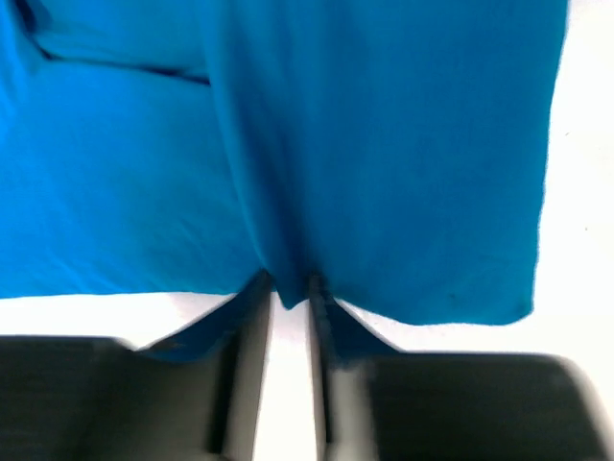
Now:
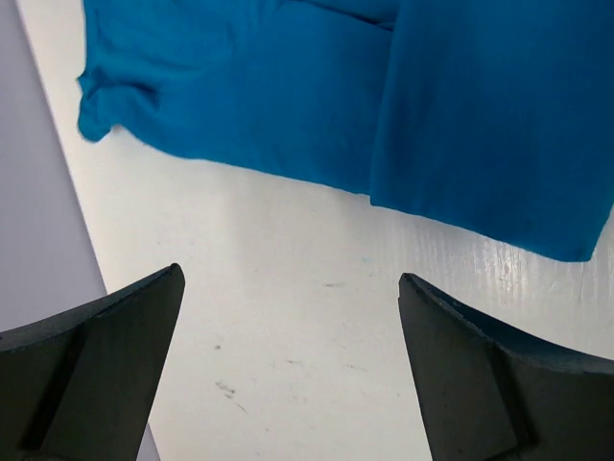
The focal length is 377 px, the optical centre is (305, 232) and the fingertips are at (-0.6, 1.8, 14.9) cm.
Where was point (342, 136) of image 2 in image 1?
[181, 228]
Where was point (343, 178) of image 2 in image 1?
[201, 279]
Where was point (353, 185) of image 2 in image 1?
[218, 285]
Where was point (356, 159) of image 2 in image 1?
[210, 252]
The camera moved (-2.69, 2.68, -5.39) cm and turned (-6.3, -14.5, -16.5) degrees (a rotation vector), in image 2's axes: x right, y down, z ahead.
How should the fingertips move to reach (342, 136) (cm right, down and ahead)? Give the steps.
In image 1: (181, 228)
Lens distortion: small
Without the rotation = (181, 228) rotated by (6.3, 14.5, 16.5) degrees = (290, 167)
Shift in x = 290 - 342 = -52 px
Pixels from centre = 290 - 305 = -15 px
Depth = (focal length * move right - pixels from centre * move ahead) / shift = (377 * (-2.69) - (-15) * (-5.39)) / (-52) = (-1014.13 - 80.85) / (-52) = -1094.98 / (-52) = 21.1 cm
Right of the camera = (x - centre x) * depth / focal length = (342 - 305) * 21.1 / 377 = 2.1 cm
Down from the camera = (y - centre y) * depth / focal length = (136 - 232) * 21.1 / 377 = -5.4 cm
From the fingertips = (right, down, depth) - fingertips = (2.1, -5.4, 21.1) - (-0.6, 1.8, 14.9) = (2.7, -7.2, 6.2) cm
Between the fingers? no
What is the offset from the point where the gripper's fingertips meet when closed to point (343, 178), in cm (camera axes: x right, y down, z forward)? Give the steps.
In image 1: (201, 279)
Lens distortion: small
Without the rotation = (201, 279) rotated by (6.3, 14.5, 16.5) degrees = (295, 220)
Shift in x = 295 - 343 = -48 px
Pixels from centre = 295 - 305 = -10 px
Depth = (focal length * move right - pixels from centre * move ahead) / shift = (377 * (-2.69) - (-10) * (-5.39)) / (-48) = (-1014.13 - 53.9) / (-48) = -1068.03 / (-48) = 22.3 cm
Right of the camera = (x - centre x) * depth / focal length = (343 - 305) * 22.3 / 377 = 2.2 cm
Down from the camera = (y - centre y) * depth / focal length = (178 - 232) * 22.3 / 377 = -3.2 cm
From the fingertips = (right, down, depth) - fingertips = (2.2, -3.2, 22.3) - (-0.6, 1.8, 14.9) = (2.8, -5.0, 7.4) cm
Between the fingers? no
